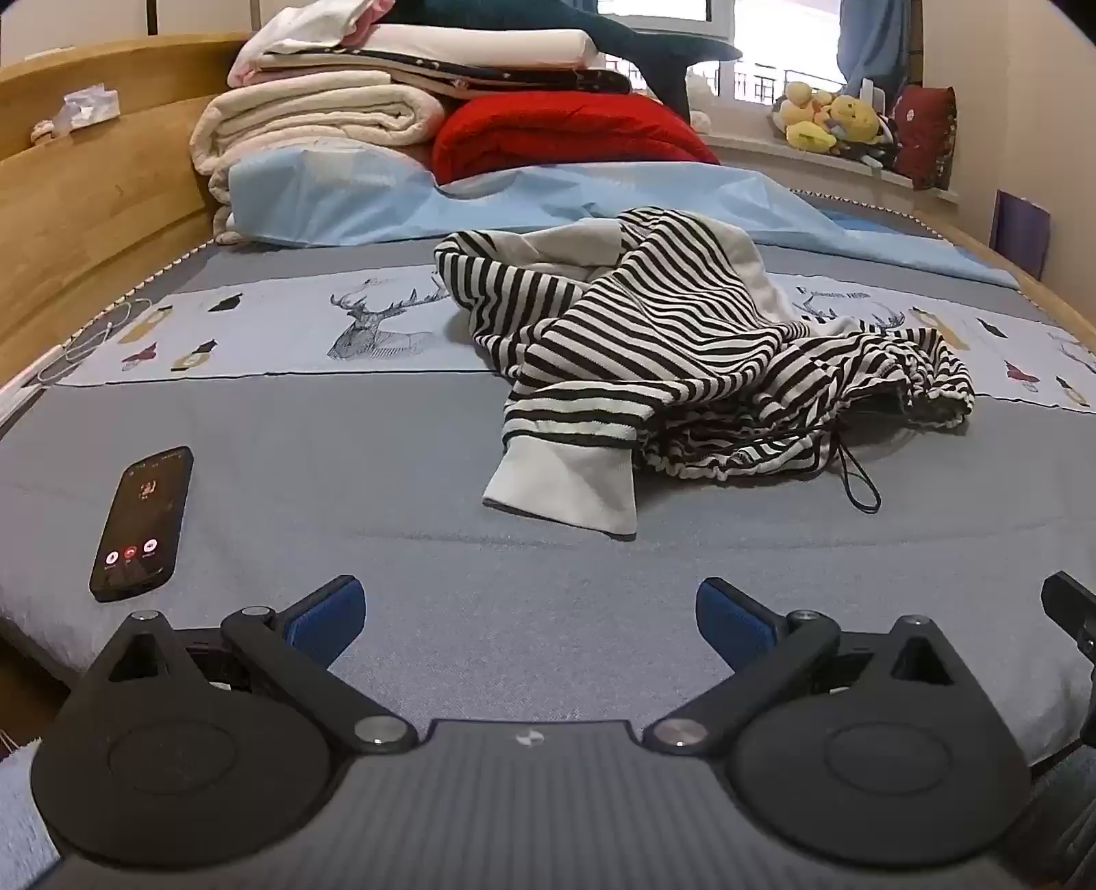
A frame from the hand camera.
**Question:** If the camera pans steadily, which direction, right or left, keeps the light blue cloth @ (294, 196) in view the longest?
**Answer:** left

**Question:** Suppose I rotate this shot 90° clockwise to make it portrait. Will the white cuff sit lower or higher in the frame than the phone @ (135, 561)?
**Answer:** lower

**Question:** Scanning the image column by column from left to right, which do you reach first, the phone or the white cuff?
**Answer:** the phone

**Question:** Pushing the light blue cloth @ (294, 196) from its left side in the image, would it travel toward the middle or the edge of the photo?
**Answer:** the middle

